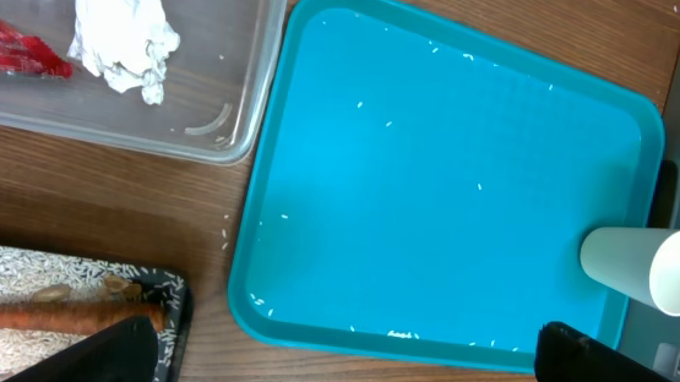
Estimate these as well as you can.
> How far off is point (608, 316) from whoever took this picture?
42.1 cm
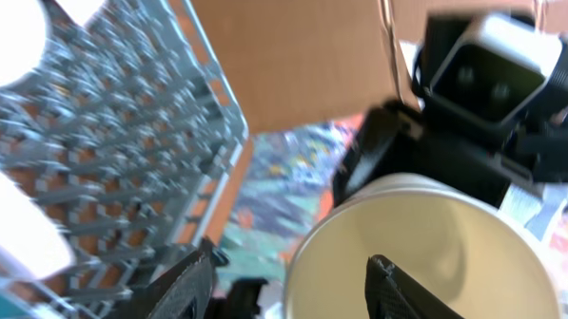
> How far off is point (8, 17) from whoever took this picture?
24.6 cm
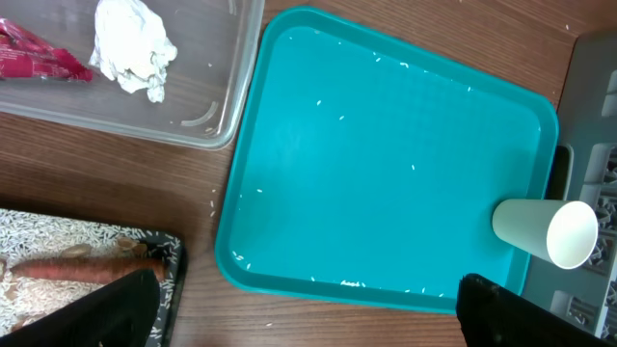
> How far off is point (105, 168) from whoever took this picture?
29.7 cm
